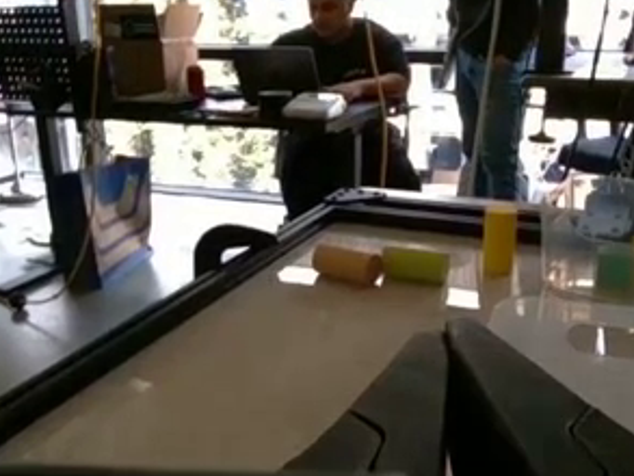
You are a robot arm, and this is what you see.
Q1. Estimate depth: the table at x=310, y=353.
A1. 20.5 inches

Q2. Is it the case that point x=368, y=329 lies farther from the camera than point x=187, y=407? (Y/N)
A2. Y

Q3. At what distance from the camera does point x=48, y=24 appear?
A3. 95.5 inches

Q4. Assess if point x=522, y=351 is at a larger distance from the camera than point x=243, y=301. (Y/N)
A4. N

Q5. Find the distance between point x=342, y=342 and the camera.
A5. 21.0 inches

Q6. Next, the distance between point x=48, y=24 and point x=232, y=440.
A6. 92.2 inches

